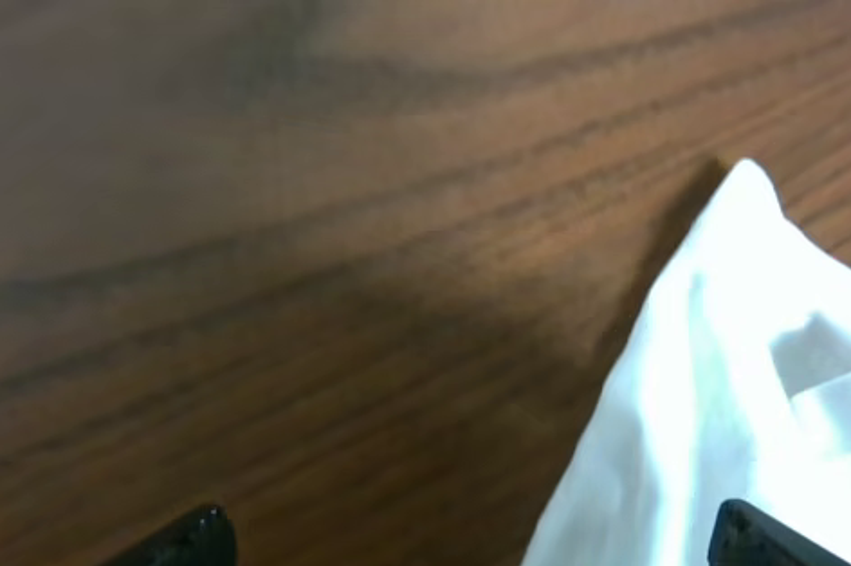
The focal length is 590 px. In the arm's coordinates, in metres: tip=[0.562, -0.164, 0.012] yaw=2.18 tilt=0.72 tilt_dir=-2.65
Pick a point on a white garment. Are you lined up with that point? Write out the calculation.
White garment: at (788, 402)
Going straight down, the gripper lands at: (447, 525)
Error right in the image ~ 0.072 m
Error up in the image ~ 0.024 m
Image right, in the arm's axes = (cos(yaw), sin(yaw)) = (cos(2.18), sin(2.18)) = (-0.572, 0.820)
Image up, in the arm's axes = (-sin(yaw), cos(yaw)) = (-0.820, -0.572)
Move = error right * image right + error up * image up = 0.072 * (-0.572, 0.820) + 0.024 * (-0.820, -0.572) = (-0.061, 0.045) m
Goal = tip + move = (0.562, -0.164) + (-0.061, 0.045) = (0.501, -0.119) m
Length of the move = sqrt((-0.061)**2 + 0.045**2) = 0.076 m
Lined up (within 0.02 m)? 0.076 >= 0.02, so no
